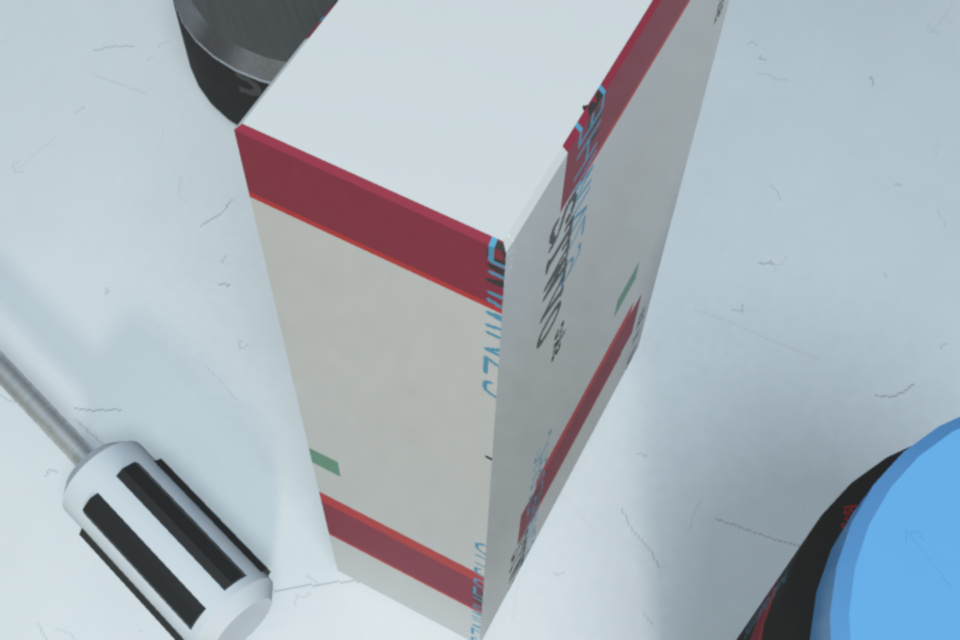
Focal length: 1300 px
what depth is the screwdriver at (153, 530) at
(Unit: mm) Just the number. 278
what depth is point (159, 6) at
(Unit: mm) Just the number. 381
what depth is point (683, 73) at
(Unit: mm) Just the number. 208
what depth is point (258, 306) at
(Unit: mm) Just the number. 332
